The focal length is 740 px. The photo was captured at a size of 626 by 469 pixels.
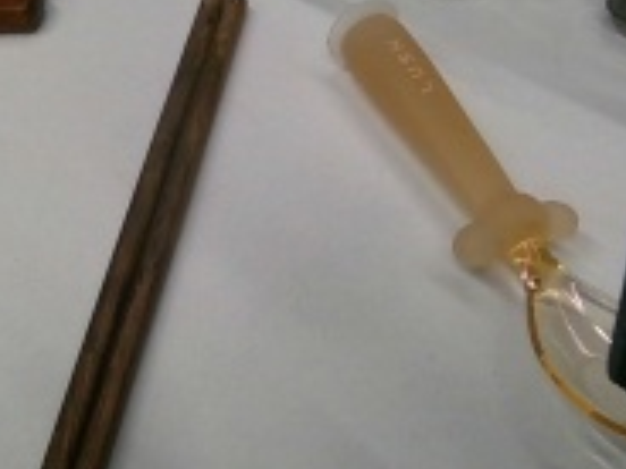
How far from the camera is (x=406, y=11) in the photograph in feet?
0.733

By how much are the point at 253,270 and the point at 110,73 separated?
0.084 meters

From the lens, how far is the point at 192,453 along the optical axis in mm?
141

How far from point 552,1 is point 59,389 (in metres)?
0.174

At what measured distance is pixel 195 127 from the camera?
190 millimetres

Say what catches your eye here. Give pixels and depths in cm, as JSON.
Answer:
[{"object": "small amber-handled spoon", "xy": [447, 134], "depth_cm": 17.7}]

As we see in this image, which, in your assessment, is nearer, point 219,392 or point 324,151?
point 219,392

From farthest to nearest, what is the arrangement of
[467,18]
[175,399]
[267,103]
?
[467,18] → [267,103] → [175,399]

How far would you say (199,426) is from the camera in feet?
0.472

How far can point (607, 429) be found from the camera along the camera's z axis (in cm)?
14.5

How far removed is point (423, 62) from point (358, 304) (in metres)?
0.065

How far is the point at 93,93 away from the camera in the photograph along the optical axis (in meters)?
0.205

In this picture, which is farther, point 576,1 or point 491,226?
point 576,1

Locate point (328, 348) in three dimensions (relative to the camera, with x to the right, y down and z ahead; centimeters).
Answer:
(0.2, 2.3, 15.4)

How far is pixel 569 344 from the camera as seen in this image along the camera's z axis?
0.155m

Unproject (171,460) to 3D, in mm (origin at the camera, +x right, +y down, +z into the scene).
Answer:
(-27, 42, 140)

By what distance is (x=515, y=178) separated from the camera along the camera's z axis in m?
0.183

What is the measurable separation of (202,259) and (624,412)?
0.087 metres
